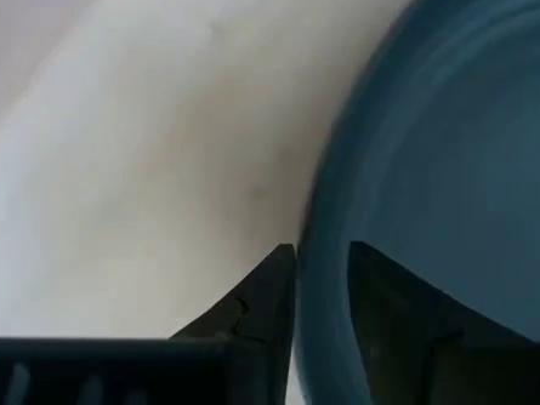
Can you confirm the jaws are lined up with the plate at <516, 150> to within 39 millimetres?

No

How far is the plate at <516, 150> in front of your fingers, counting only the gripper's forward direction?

About 49 millimetres.

